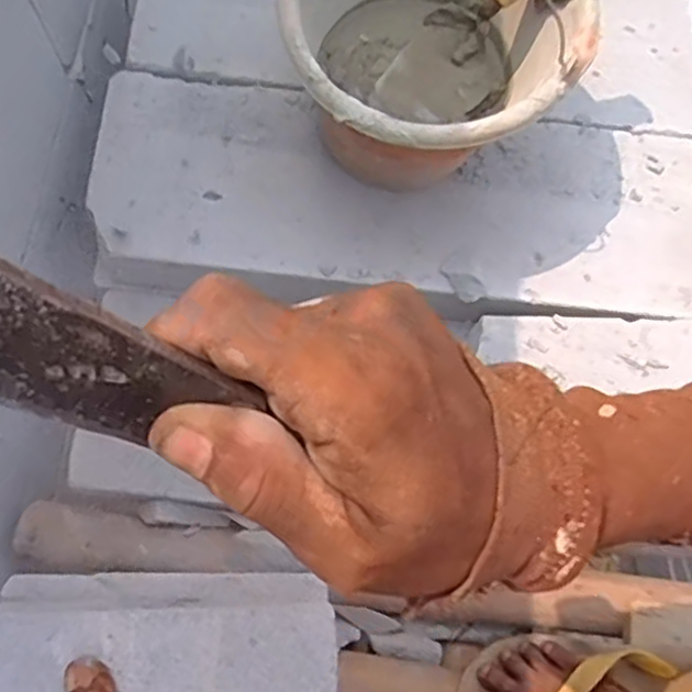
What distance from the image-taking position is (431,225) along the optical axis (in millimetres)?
695

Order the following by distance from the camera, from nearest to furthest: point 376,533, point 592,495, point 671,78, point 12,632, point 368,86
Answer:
point 376,533
point 592,495
point 12,632
point 368,86
point 671,78

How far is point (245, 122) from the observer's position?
701 mm

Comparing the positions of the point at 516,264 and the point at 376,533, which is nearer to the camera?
the point at 376,533

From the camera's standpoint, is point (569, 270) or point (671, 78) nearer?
point (569, 270)

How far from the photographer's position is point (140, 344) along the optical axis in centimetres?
15.6

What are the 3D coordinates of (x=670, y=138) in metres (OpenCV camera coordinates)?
(0.325, -0.210, 0.753)

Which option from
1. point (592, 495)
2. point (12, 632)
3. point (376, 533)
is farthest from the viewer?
point (12, 632)

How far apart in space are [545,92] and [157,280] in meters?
0.397

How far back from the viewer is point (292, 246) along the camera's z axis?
2.215 feet

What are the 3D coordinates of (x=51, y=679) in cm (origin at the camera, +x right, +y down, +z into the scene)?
(-15.2, 17.1, 36.8)

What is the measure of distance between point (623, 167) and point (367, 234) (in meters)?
0.272

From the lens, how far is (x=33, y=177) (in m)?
0.706

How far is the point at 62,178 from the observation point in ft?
2.415

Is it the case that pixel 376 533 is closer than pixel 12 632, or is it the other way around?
pixel 376 533

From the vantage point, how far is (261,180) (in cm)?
69.0

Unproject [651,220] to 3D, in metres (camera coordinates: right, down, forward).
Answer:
(0.296, -0.123, 0.727)

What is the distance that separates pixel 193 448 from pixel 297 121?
0.587 m

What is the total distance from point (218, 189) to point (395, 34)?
220 mm

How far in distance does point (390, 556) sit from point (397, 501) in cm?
1.5

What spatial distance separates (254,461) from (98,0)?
0.773m

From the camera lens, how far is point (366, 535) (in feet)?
0.573

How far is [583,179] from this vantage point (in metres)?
0.729
